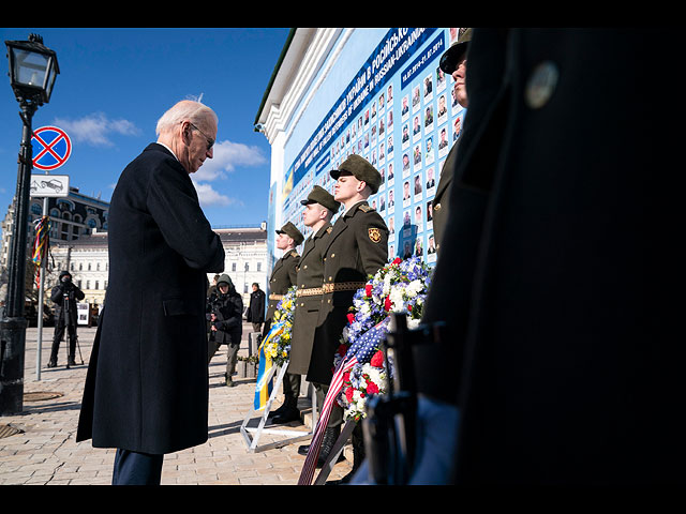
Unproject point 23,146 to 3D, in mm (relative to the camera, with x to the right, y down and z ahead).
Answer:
(-3936, -1365, 6148)

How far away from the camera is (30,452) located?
4367mm

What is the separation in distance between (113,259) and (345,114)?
4990 mm

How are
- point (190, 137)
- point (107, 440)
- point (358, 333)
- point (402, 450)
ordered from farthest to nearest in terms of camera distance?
point (358, 333) → point (190, 137) → point (107, 440) → point (402, 450)

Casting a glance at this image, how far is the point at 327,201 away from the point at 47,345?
15.6m

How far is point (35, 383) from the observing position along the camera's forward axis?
830 cm

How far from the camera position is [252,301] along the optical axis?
1346 cm

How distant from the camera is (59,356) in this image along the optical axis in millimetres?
13391

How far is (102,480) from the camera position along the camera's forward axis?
357 cm

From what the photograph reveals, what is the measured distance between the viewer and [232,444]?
15.3ft

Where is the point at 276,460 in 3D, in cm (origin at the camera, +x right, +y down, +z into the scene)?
(-55, 167, 408)

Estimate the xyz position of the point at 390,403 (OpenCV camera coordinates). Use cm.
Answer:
(5, 15, 53)

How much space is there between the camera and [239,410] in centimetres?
638

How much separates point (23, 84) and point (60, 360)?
8.57 meters

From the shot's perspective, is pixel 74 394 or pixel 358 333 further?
pixel 74 394

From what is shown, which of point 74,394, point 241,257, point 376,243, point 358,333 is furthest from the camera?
point 241,257

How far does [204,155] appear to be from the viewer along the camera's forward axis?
235 cm

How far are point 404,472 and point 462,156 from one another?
386mm

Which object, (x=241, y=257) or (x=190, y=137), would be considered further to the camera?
(x=241, y=257)

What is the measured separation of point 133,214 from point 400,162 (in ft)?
10.3

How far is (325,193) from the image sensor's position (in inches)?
210

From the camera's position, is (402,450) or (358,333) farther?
(358,333)

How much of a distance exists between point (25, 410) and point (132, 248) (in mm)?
5457
